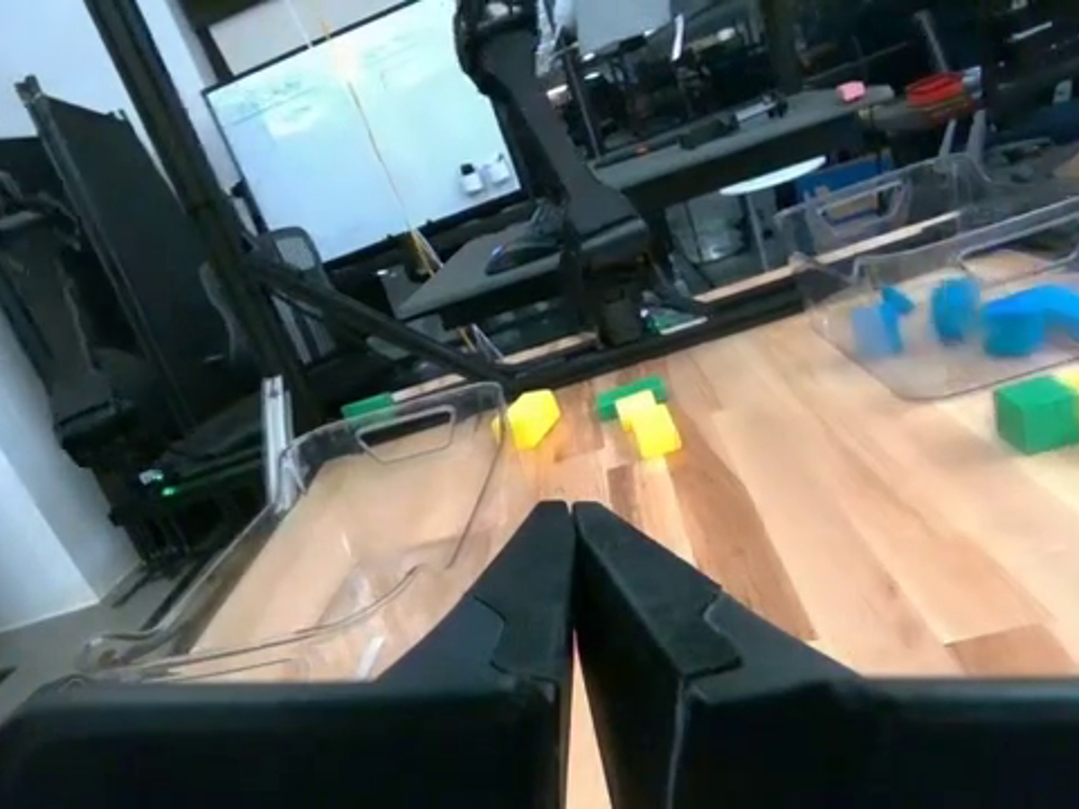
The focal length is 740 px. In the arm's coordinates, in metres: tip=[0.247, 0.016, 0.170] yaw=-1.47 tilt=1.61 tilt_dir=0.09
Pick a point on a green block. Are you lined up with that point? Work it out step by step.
Green block: at (1037, 405)
Where the gripper would land if it went straight down: below the image
Error right in the image ≈ 0.232 m
Error up in the image ≈ 0.270 m
Image right, in the arm's axes = (cos(yaw), sin(yaw)) = (cos(-1.47), sin(-1.47)) = (0.101, -0.995)
Image up, in the arm's axes = (-sin(yaw), cos(yaw)) = (0.995, 0.101)
Move = error right × image right + error up × image up = 0.232 × (0.101, -0.995) + 0.270 × (0.995, 0.101) = (0.292, -0.204) m
Goal = tip + move = (0.247, 0.016) + (0.292, -0.204) = (0.539, -0.188) m
Distance to move = √(0.292² + (-0.204)²) = 0.356 m
Lined up (within 0.02 m)? 0.356 ≥ 0.02, so no
